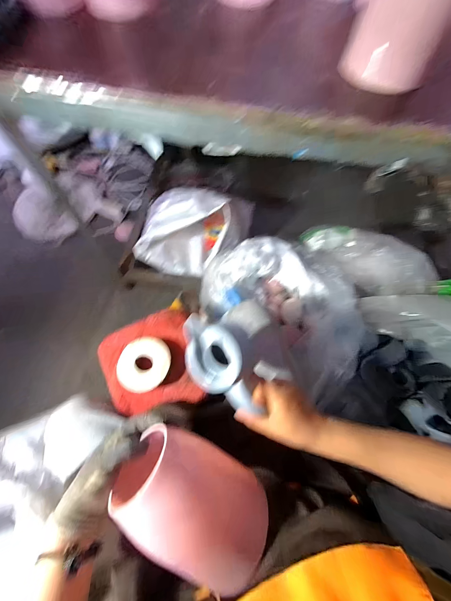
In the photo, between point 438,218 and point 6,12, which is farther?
point 438,218

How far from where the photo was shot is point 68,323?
45.59 inches

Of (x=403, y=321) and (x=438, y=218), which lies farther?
(x=438, y=218)

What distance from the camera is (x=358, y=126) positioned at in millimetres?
366

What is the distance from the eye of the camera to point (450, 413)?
0.610m

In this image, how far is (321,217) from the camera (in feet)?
4.823

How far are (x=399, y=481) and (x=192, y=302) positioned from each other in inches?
29.41

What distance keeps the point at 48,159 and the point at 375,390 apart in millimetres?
1727

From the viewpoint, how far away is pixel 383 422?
69.6 centimetres

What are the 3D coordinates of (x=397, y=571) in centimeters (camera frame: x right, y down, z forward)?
(13.9, 21.9, 19.6)

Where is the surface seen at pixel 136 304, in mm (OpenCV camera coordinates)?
(-380, 19, 1039)

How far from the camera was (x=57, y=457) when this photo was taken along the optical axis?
1.432ft

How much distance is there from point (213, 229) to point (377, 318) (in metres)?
0.699

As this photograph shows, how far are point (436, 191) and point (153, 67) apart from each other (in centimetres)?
138.8

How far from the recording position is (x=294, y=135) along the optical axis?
398 mm

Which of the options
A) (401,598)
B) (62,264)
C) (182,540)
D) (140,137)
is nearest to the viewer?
(401,598)

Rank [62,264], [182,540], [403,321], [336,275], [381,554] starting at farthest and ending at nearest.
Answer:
[62,264], [336,275], [403,321], [182,540], [381,554]

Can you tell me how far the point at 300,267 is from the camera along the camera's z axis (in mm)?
693

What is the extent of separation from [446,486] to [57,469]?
587 millimetres

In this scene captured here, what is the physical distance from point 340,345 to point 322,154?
0.423 meters

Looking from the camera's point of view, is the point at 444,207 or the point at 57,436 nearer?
the point at 57,436

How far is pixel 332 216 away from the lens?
144.6 centimetres

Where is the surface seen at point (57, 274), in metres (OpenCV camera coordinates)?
(-0.773, -0.120, 1.117)
